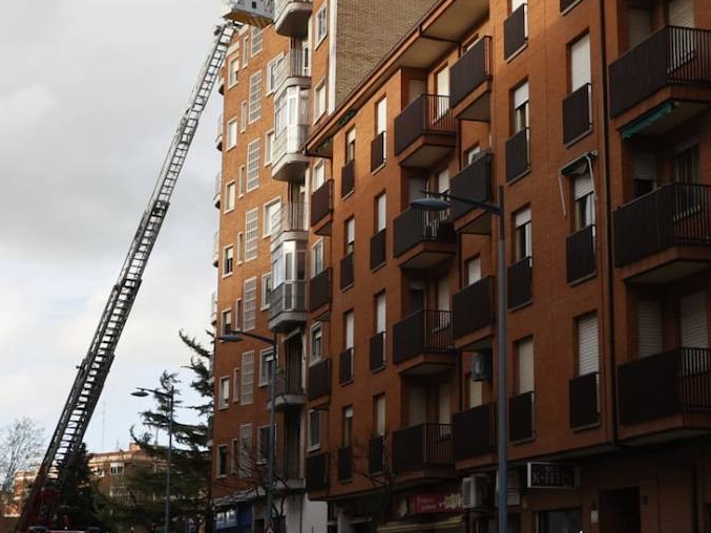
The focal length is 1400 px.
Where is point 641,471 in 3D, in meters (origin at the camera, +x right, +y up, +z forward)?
(5.40, -3.87, 26.84)

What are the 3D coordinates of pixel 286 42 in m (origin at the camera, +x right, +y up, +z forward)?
(-3.03, 9.79, 60.96)

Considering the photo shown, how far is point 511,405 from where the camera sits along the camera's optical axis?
31563 mm

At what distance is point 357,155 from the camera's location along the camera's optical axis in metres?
44.8

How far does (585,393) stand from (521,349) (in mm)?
4270

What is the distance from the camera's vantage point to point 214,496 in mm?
62034

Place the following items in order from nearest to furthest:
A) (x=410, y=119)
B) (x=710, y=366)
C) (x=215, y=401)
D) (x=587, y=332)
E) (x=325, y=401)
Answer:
(x=710, y=366), (x=587, y=332), (x=410, y=119), (x=325, y=401), (x=215, y=401)

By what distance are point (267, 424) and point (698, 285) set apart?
33.1 m

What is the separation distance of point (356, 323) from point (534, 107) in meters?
14.2

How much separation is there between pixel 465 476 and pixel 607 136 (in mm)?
9659

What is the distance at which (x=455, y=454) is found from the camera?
1357 inches

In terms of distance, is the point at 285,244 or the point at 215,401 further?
the point at 215,401

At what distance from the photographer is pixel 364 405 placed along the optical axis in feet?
140

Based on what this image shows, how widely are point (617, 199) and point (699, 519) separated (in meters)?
6.38

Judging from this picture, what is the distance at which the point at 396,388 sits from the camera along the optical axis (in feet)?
130

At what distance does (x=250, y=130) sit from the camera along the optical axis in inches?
2543

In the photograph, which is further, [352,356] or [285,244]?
[285,244]

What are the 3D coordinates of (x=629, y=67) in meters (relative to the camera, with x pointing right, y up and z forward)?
(5.22, 3.79, 26.69)

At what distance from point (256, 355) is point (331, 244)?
43.4 feet

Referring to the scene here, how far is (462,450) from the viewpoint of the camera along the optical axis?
33.8 m

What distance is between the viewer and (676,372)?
24.5 meters

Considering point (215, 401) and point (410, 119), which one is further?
point (215, 401)

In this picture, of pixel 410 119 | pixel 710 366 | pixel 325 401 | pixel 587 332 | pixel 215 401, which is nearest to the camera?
pixel 710 366
